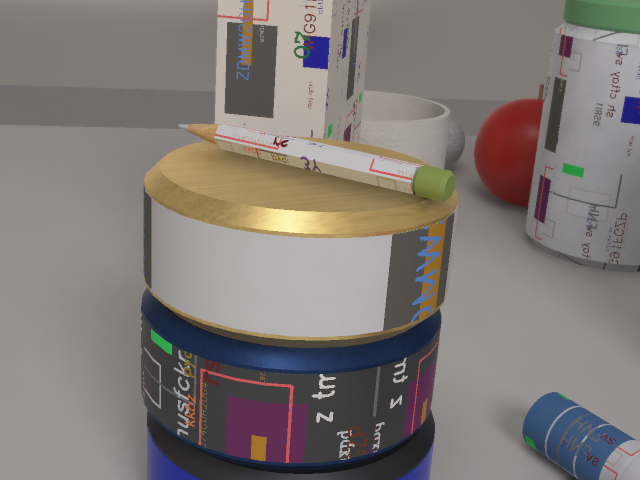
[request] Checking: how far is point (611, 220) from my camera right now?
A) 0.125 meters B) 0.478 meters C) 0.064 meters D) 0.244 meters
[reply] B)
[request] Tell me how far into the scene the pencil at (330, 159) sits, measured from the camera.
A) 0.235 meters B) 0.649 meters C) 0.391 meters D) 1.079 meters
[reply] A)
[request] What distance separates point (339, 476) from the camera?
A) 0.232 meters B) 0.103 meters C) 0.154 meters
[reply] A)
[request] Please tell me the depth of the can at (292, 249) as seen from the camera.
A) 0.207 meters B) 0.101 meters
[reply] A)
